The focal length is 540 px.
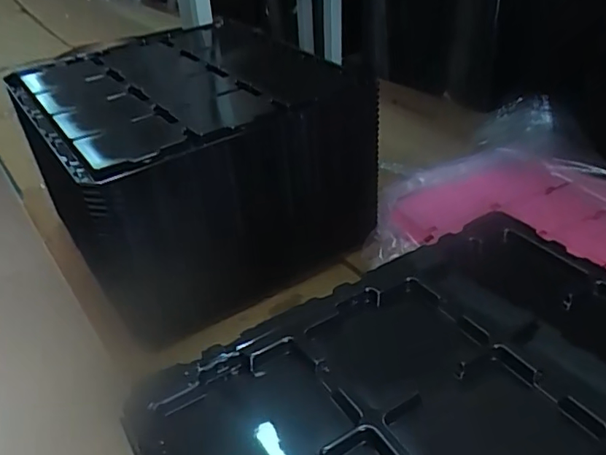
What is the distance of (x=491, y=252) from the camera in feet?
1.397

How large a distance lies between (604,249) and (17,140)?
103.3 cm

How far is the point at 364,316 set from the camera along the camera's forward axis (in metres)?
0.387

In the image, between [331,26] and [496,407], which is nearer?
[496,407]

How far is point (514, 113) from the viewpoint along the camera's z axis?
2.568ft

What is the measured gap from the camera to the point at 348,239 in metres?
0.671

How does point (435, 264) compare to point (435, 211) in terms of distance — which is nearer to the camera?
point (435, 264)

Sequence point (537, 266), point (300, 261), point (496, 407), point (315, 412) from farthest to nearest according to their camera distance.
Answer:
point (300, 261)
point (537, 266)
point (315, 412)
point (496, 407)

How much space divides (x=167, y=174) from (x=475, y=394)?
33.3cm

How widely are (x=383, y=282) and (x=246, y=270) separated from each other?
28.3 centimetres

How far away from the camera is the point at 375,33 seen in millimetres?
1110

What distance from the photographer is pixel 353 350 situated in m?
0.378

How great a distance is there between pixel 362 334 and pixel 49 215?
0.564 meters

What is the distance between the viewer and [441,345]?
1.275 ft

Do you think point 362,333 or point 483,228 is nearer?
point 362,333

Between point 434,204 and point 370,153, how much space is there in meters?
0.143

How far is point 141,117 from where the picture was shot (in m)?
0.602

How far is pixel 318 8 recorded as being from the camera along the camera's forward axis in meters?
1.032

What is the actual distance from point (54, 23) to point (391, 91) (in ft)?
3.686

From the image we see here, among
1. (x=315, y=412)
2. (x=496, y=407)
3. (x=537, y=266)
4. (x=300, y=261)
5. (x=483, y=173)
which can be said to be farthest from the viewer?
(x=483, y=173)

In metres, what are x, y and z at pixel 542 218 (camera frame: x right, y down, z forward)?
(0.306, -0.012, 0.686)

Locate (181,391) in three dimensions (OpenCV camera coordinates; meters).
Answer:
(-0.073, 0.099, 0.322)

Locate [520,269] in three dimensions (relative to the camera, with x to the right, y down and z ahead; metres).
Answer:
(0.167, 0.032, 0.410)
